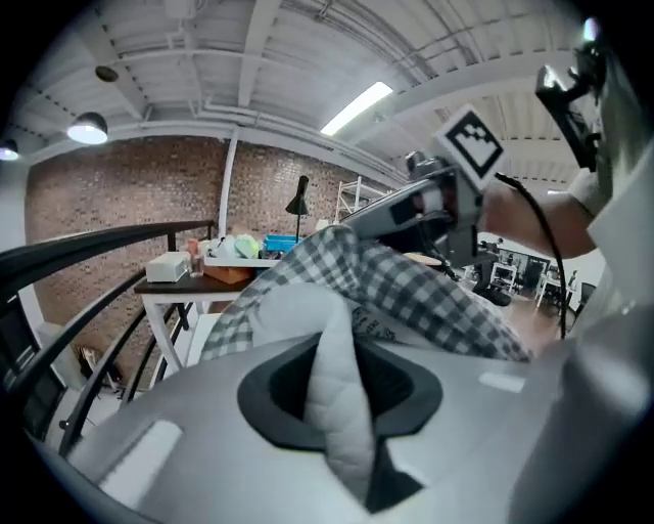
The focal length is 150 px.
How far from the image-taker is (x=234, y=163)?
6.889 feet

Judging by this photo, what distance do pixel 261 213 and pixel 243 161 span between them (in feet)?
3.163

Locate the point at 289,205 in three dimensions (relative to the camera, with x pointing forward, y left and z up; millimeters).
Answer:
(840, 241, 302)

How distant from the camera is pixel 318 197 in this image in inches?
117.83

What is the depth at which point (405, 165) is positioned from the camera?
10.335 ft

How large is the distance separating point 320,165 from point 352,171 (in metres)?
0.788

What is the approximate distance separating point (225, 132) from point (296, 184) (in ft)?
5.185

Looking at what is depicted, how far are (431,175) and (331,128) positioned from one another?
2326 millimetres

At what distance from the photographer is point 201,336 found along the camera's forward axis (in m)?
0.268

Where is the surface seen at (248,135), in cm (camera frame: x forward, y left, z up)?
(204.5, 142.2, 209.6)

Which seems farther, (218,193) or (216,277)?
(218,193)

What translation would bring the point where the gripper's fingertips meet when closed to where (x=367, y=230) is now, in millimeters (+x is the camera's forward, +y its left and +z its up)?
(49, -29, 82)

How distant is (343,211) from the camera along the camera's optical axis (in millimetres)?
3283

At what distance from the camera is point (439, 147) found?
10.3 centimetres

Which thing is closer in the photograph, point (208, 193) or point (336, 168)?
point (208, 193)

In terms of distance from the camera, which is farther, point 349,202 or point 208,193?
point 349,202

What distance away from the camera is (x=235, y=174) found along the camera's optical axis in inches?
84.97

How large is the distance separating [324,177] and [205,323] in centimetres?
321.4

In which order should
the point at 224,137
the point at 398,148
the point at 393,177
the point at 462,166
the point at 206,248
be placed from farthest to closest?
the point at 393,177 → the point at 398,148 → the point at 224,137 → the point at 206,248 → the point at 462,166

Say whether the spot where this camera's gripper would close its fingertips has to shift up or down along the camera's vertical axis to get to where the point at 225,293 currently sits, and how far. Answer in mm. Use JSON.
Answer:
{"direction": "down", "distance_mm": 90}

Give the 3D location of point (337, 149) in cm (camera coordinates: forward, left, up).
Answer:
(285.2, -11.8, 226.4)

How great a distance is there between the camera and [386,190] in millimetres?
3824

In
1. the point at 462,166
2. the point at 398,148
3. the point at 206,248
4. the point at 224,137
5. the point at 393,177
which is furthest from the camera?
the point at 393,177

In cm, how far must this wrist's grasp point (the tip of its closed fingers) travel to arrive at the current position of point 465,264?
15.0

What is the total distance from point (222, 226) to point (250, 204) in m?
0.614

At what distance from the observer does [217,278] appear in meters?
0.603

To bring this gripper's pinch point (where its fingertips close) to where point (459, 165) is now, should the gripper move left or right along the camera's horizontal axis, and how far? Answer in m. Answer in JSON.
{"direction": "right", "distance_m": 0.099}
